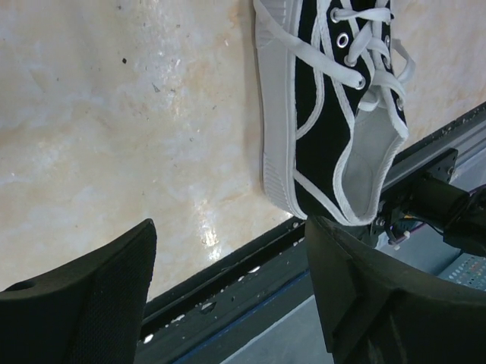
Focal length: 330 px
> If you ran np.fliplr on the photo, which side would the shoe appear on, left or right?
Left
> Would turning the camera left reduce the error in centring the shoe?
No
